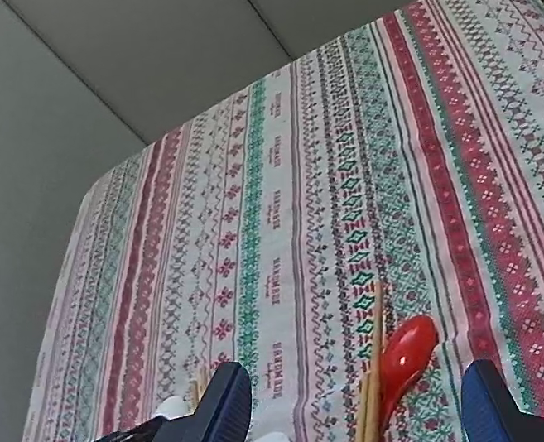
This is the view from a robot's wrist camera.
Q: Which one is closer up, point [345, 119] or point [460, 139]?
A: point [460, 139]
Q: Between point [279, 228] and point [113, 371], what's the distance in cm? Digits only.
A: 20.0
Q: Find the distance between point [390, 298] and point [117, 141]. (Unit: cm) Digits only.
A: 91.6
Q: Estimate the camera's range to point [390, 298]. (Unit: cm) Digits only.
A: 31.2
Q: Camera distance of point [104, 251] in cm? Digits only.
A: 56.0
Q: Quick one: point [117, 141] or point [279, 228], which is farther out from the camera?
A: point [117, 141]
